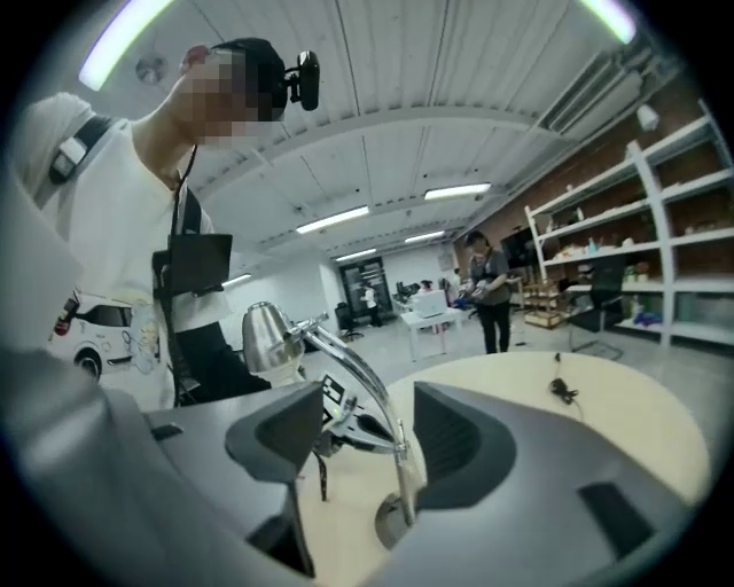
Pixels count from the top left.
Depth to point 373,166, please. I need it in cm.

203.0cm

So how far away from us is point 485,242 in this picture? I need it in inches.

60.4in

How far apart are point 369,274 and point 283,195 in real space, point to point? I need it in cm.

312.2cm

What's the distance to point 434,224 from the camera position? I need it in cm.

456.4cm

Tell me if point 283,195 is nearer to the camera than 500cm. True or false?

true

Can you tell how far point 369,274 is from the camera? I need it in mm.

4876mm

